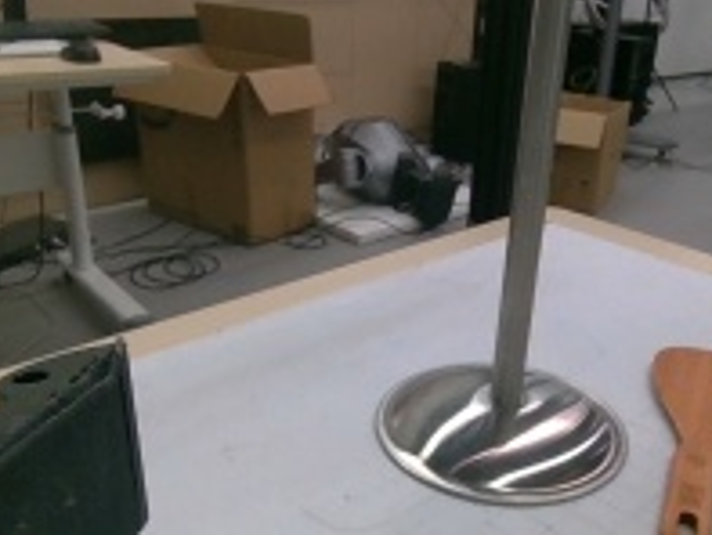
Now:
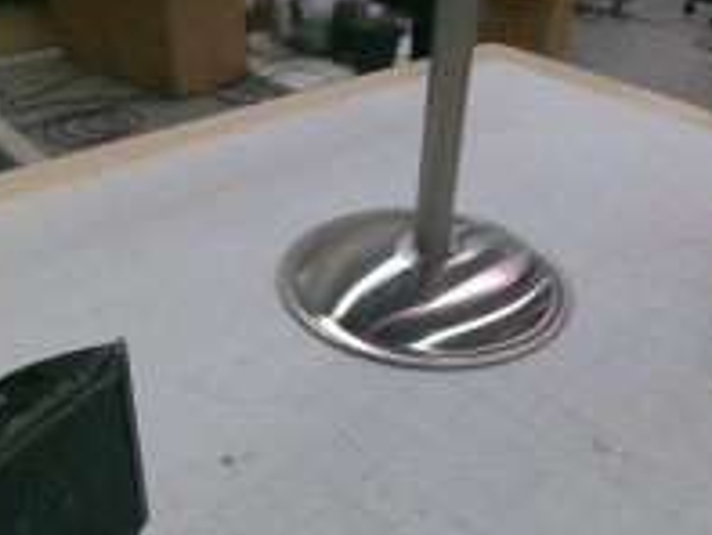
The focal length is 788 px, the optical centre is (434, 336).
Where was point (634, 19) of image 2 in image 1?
[678, 165]
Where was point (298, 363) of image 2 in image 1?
[395, 499]
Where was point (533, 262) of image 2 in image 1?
[591, 410]
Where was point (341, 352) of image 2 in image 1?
[431, 490]
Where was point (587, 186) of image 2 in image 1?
[638, 341]
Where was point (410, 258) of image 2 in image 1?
[485, 406]
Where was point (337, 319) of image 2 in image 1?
[425, 460]
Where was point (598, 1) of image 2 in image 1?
[643, 149]
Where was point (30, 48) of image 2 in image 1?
[120, 200]
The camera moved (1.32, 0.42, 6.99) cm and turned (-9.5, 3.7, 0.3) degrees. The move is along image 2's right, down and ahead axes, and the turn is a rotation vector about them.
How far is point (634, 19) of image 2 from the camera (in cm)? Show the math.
Same point in image 1: (678, 165)
Lens distortion: small
With the camera's turn undone = (678, 165) rotated by (9.5, -3.7, -0.3) degrees = (633, 25)
Shift in y = 25 − 19 = 6 px, too small to triangulate
Depth by eye ≈ 348.3 cm
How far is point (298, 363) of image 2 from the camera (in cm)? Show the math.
Same point in image 1: (395, 499)
Lens distortion: small
With the camera's turn undone = (395, 499) rotated by (9.5, -3.7, -0.3) degrees = (345, 367)
Shift in x = 345 − 298 = 47 px
Pixels from centre = 345 − 434 = -89 px
Depth = (focal length × move right − pixels from centre × move ahead) / shift = (788 × 1.32 − (-89) × 6.99) / 47 = (1040.16 − (-622.11)) / 47 = 1662.27 / 47 = 35.4 cm
